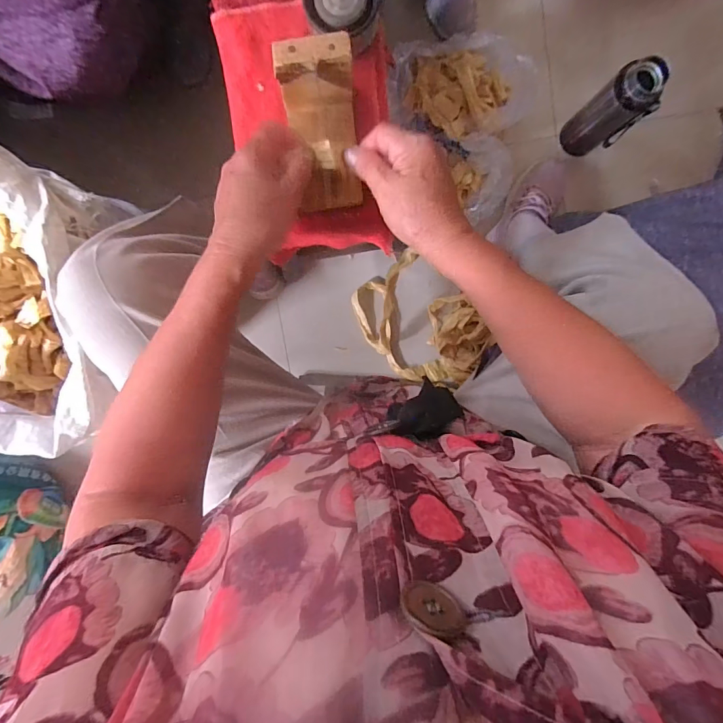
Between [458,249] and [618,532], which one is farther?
[458,249]

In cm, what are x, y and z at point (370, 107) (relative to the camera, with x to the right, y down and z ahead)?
(0.9, -23.6, 37.9)

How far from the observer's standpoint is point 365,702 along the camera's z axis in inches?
5.93

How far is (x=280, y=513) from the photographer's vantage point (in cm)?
22.7

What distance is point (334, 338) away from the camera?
0.849 meters

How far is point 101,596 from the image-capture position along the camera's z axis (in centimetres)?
21.6

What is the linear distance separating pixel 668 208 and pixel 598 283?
403mm

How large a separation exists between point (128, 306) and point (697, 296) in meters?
0.542

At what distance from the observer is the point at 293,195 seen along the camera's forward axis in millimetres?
325

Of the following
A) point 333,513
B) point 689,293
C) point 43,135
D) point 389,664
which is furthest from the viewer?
point 43,135

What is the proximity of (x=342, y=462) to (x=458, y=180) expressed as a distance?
67.8cm

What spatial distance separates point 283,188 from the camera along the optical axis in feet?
1.042

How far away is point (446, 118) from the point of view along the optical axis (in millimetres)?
744

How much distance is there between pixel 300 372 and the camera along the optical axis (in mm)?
850

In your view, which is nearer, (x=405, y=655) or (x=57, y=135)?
(x=405, y=655)

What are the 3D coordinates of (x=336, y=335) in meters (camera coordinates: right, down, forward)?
(-0.053, -0.054, 0.848)

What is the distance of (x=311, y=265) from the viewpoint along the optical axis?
2.674 feet

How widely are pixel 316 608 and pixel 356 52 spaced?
43.2 centimetres

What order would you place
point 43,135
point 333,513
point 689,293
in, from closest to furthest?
1. point 333,513
2. point 689,293
3. point 43,135

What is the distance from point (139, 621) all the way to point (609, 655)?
0.216m

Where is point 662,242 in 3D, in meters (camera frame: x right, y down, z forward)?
(0.514, -0.203, 0.695)

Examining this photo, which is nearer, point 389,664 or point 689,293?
point 389,664

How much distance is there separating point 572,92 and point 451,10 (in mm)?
269
